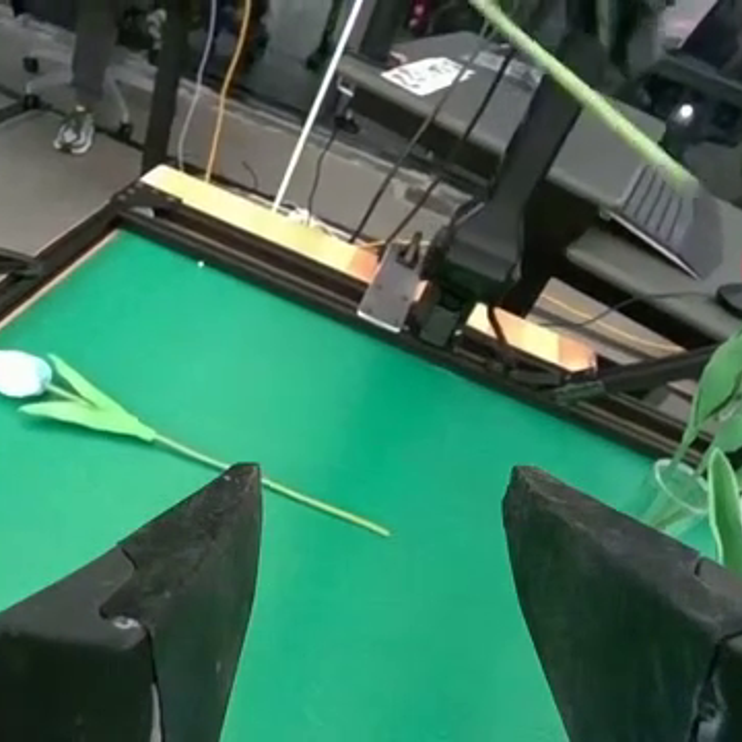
Input: sideways offset the stem near (x=176, y=446) vs gripper
A rough figure will do. Spell it out.
Output: left by twelve centimetres
Input: Along the approach direction, how far is the green leaf near (x=112, y=421) past the fingertips? A rough figure will do. Spell it out.
Output: thirty-seven centimetres
Input: how far left or right do the fingers have to go to be in line with the green leaf near (x=112, y=421)
A rough figure will do. Spell it out.
Output: left by sixteen centimetres
